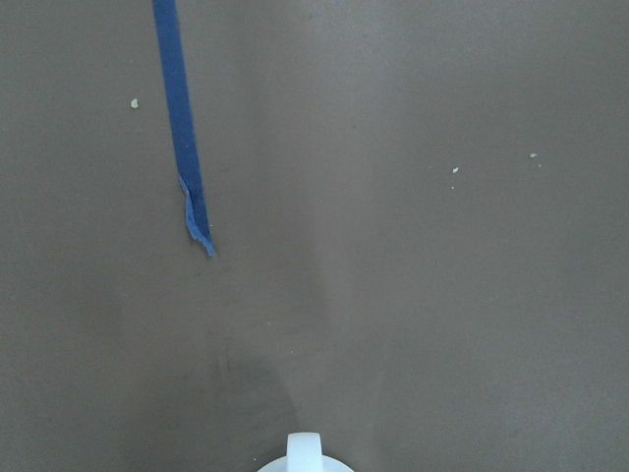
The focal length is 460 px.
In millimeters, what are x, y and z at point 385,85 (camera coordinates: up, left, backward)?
(64, -30, -190)

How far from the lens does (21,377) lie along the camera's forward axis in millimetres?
196

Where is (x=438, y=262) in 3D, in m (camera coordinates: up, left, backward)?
(-0.010, -0.054, -0.197)

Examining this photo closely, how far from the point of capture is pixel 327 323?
198 mm

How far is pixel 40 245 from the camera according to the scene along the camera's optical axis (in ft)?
0.63

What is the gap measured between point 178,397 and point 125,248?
6.9 centimetres

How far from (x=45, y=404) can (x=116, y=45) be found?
6.12 inches

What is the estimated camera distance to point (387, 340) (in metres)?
0.20

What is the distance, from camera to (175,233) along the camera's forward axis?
0.19 meters

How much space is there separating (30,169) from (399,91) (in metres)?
0.16

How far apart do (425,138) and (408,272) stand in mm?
58

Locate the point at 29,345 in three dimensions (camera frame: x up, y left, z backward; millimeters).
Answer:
(-46, 122, -195)

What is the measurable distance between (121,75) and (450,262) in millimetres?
158

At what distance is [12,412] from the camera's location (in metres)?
0.20

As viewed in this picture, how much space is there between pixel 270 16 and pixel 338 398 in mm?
164

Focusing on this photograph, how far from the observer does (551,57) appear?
19.1cm

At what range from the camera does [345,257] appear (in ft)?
0.64

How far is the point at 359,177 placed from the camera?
193 mm
